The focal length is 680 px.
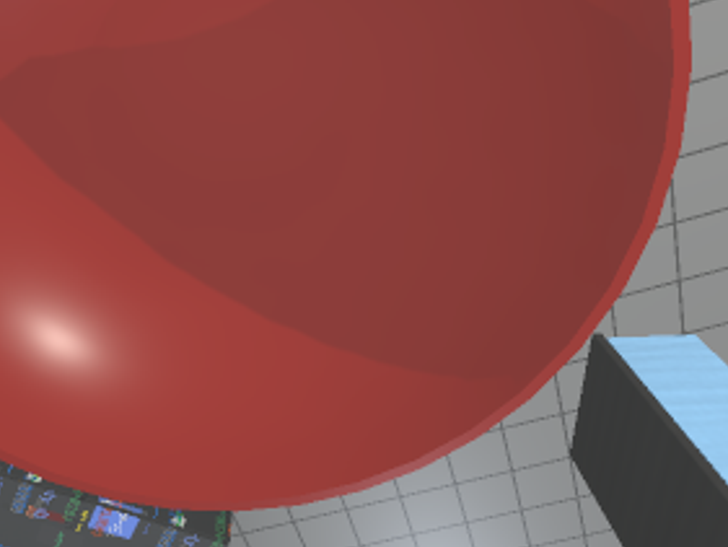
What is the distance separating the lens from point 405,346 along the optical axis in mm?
180

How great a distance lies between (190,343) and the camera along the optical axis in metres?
0.185

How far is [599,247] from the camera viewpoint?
0.149m

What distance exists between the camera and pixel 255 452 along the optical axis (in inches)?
6.82

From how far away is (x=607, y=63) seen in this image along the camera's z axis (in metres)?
0.140

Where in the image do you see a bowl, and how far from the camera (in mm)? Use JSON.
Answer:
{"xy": [203, 92], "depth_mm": 167}

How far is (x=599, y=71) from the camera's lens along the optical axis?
14.2cm

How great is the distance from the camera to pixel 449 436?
161 mm

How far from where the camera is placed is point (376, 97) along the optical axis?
6.83 inches
